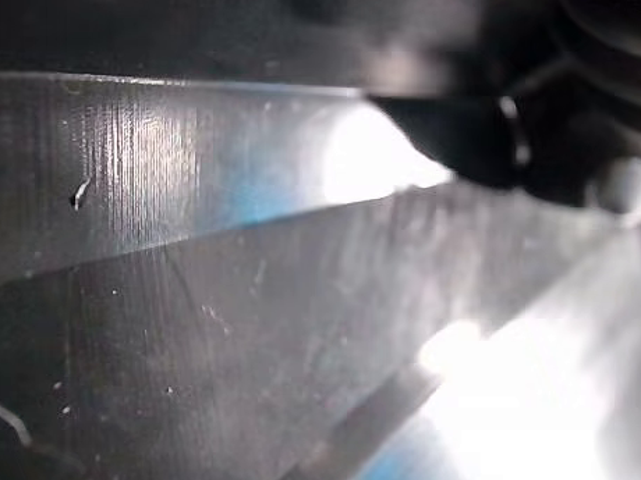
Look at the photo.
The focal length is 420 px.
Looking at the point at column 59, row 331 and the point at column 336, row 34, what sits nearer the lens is the point at column 59, row 331.
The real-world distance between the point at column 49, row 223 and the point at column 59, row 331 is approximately 0.6 inches.
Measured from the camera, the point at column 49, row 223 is 2.6 inches away.
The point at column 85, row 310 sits 2.6 inches from the camera.
